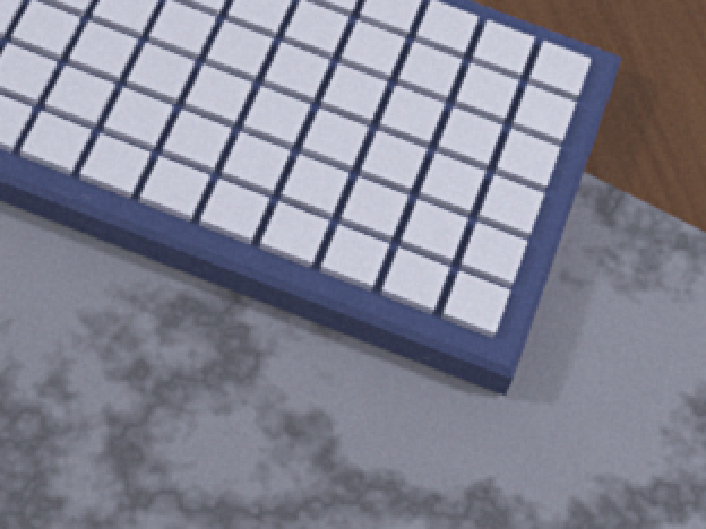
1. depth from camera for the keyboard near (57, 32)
72cm.
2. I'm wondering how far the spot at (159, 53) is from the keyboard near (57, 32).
Best guess: 3cm.
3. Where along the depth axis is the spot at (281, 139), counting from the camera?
71cm.
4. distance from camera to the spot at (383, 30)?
Approximately 74cm.
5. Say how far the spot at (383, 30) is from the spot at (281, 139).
Just about 6cm.
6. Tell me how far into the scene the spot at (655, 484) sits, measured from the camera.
69cm from the camera.
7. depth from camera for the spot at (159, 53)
The depth is 72cm.
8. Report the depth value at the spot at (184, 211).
Close to 69cm.
